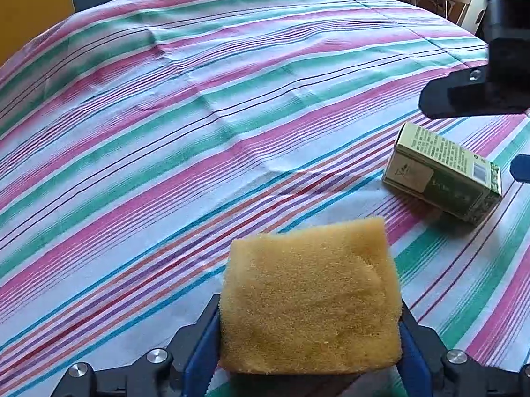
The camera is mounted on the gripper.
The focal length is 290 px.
> Could you check which is nearer to the camera, the yellow sponge or the carton? Tell me briefly.
The yellow sponge, I think.
> How about the yellow sponge, does it exceed 5 inches across?
no
> Tell me how far into the scene the striped cloth sits, measured from the camera. Tell me briefly.
It's about 7.6 inches away.
> Checking: how far is the striped cloth @ x=171, y=106 from the yellow sponge @ x=312, y=298? Tell me briefly.
Roughly 7.2 inches in a straight line.
